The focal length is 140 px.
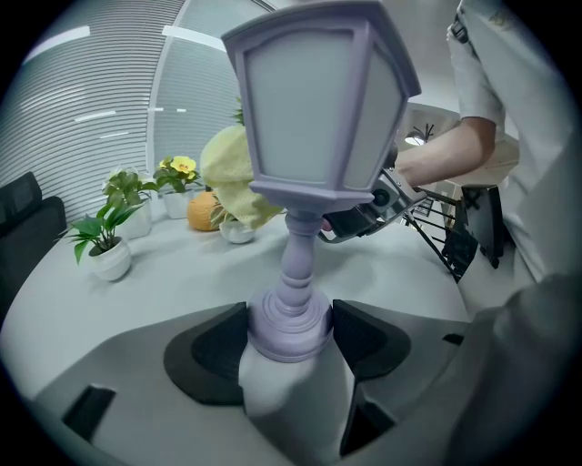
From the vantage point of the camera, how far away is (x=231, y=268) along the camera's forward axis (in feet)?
0.534

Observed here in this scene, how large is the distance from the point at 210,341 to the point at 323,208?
78 millimetres

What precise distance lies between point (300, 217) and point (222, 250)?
0.178m

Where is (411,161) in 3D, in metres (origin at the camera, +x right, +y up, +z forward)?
(0.151, 0.091, 0.127)

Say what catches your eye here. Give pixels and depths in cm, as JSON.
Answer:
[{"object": "turned stem", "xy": [296, 262], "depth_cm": 7.1}]

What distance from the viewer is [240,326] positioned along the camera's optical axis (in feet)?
0.242

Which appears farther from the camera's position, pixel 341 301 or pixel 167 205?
pixel 167 205

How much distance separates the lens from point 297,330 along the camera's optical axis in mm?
80

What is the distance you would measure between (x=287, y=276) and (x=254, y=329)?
61 millimetres

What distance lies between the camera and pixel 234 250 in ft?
0.654

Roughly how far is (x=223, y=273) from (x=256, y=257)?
0.053m

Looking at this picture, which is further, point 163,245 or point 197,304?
point 163,245

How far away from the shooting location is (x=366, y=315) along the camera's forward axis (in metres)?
0.061

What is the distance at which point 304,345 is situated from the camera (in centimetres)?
7.5

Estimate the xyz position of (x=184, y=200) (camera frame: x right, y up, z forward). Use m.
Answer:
(-0.259, 0.081, 0.279)

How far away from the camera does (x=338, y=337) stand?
80 millimetres

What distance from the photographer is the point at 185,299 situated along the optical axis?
4.33 inches

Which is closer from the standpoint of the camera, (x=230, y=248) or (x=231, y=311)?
(x=231, y=311)
